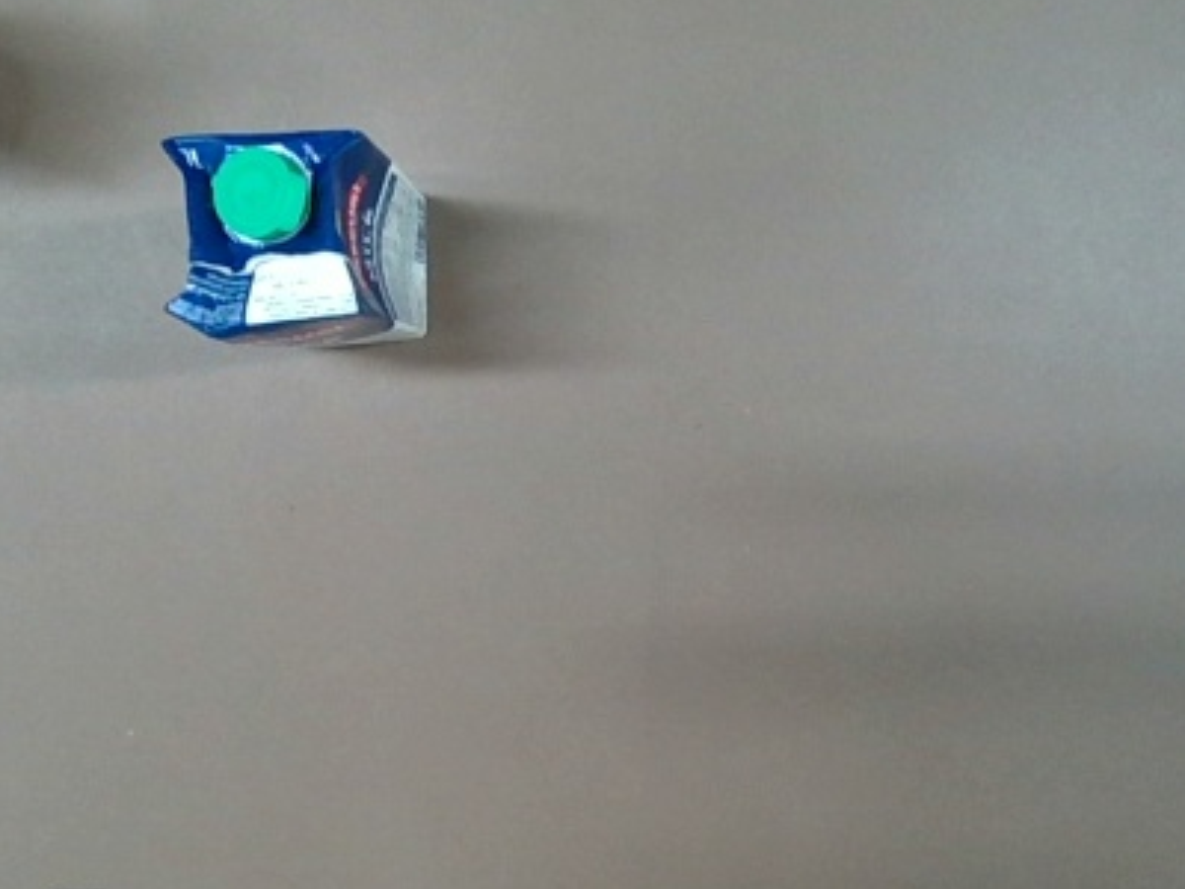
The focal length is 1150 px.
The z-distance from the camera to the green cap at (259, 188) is 388 mm.
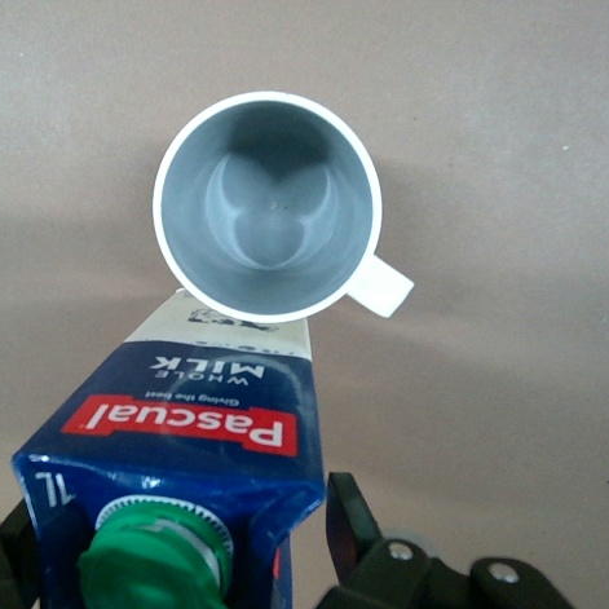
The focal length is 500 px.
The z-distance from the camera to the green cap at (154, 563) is 100 mm.
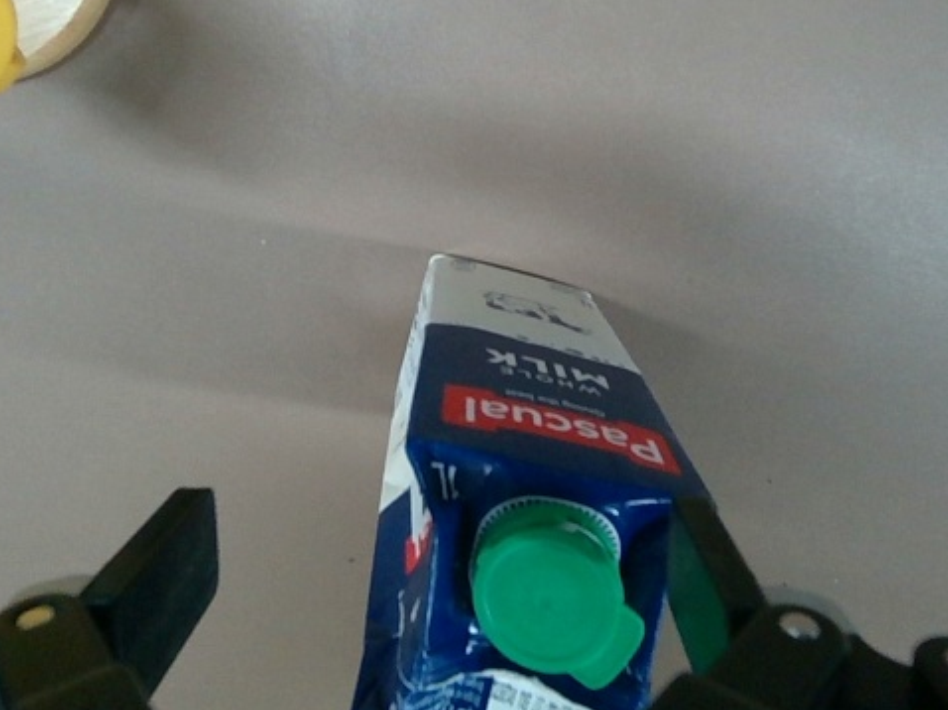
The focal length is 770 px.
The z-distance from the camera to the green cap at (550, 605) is 155 mm.
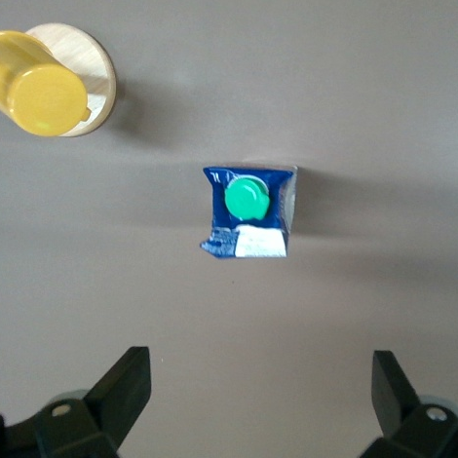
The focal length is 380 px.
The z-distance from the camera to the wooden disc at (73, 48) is 452 mm.
